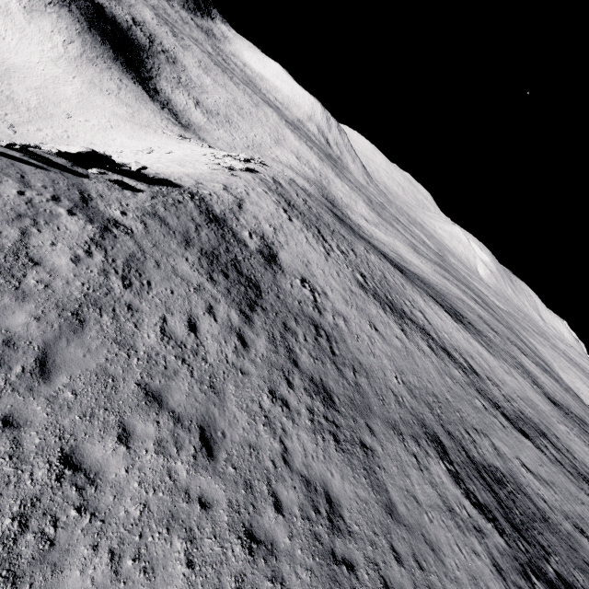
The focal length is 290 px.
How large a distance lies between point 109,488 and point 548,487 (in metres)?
24.5

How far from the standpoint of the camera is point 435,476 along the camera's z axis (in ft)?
40.6

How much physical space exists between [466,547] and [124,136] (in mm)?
62826

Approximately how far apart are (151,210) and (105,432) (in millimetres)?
10717

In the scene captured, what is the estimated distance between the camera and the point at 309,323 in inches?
604

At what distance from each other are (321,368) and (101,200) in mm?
12163

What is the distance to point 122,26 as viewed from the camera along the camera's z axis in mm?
79562

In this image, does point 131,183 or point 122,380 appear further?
point 131,183

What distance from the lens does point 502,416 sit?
2348 cm

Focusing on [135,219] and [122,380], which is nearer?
[122,380]

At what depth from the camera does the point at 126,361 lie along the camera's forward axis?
784 cm

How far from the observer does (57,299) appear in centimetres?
789

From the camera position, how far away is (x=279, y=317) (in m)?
14.0

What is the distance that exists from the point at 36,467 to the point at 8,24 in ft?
270

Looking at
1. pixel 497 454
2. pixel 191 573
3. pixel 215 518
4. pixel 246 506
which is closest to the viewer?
pixel 191 573

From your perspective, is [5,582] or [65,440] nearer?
[5,582]

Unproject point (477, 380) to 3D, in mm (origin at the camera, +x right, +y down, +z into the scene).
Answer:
(16584, 7811, 26734)

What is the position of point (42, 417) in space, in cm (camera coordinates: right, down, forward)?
(-504, 246, 590)

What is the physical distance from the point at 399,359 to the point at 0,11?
85233 millimetres

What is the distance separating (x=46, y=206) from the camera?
10141mm

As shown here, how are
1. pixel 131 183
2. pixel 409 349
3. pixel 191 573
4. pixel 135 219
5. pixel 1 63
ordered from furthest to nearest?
pixel 1 63 → pixel 409 349 → pixel 131 183 → pixel 135 219 → pixel 191 573

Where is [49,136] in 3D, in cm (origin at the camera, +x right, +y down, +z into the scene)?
(-3651, -2350, 4384)

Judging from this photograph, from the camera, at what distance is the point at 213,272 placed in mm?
13281
